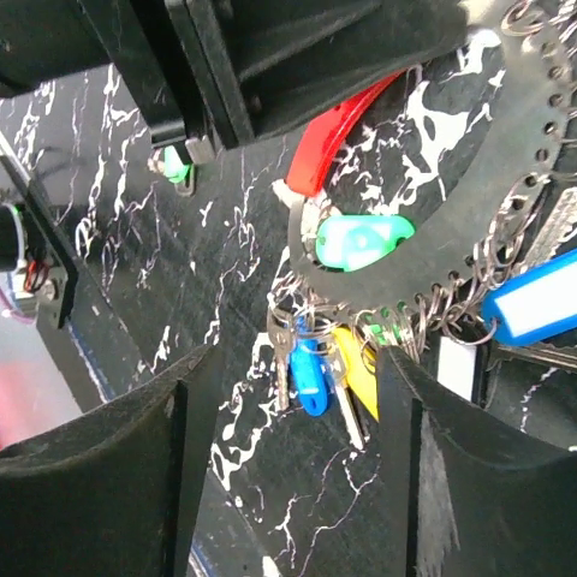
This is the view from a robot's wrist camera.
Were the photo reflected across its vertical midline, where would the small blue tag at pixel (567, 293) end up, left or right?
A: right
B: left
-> B
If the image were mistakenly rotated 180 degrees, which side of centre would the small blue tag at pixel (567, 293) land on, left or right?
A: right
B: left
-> B
